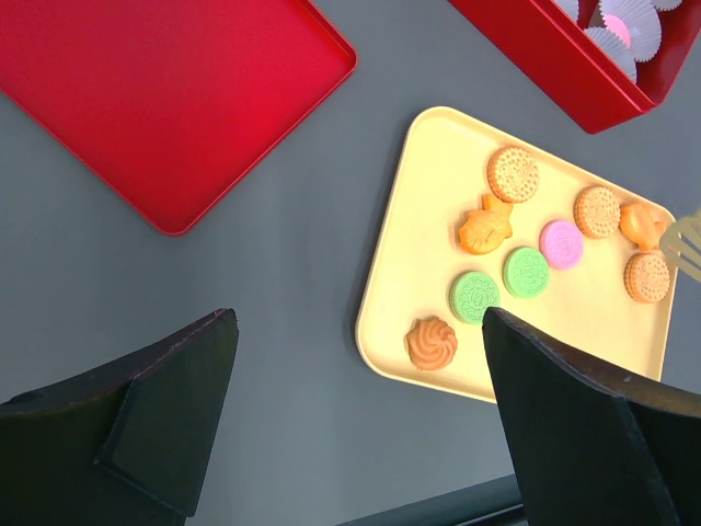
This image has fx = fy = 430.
Which way is the orange swirl cookie at (432, 340), left or right of the gripper jaws?

right

Should the TCP slide left or right to align with the red box at (551, 48)?

right

Where is the yellow tray at (585, 307) left-right relative to the gripper fingers, and how far?

0.209 m to the right

How far ahead along the tool axis is the red box at (551, 48) from the TCP?

0.280 m

How far away along the pointing direction is the yellow tray at (585, 307) from the gripper fingertips?

0.143 m

How far forward must the end effector still travel before its fingertips come level with the orange swirl cookie at (432, 340)?

0.087 m

